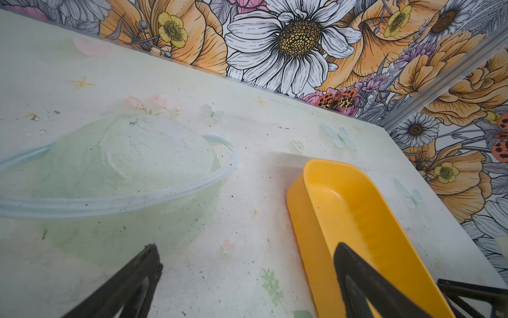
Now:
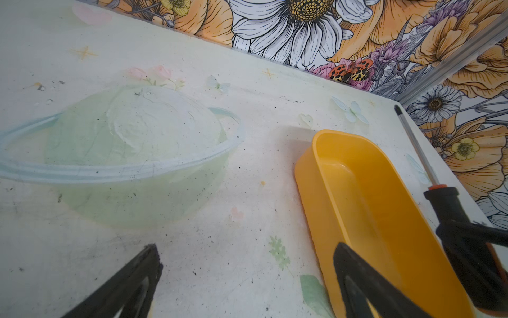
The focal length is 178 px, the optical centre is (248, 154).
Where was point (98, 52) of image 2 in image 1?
[95, 82]
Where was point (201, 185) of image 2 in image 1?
[193, 216]
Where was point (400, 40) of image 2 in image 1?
[381, 73]
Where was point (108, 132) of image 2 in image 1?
[100, 162]
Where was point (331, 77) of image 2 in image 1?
[319, 104]
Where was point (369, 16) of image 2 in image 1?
[351, 53]
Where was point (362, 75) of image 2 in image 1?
[348, 102]
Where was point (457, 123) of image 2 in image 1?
[437, 148]
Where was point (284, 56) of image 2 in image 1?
[275, 84]
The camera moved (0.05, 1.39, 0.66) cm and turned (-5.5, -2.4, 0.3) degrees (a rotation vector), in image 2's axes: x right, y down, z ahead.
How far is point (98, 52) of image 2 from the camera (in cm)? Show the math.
Match in image 1: (95, 82)
Lens distortion: small, but non-square pixels can throw off triangulation
Depth ≈ 26.7 cm
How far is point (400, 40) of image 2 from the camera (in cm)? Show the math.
Match in image 1: (381, 73)
Lens distortion: small, but non-square pixels can throw off triangulation
Depth ≈ 51.0 cm
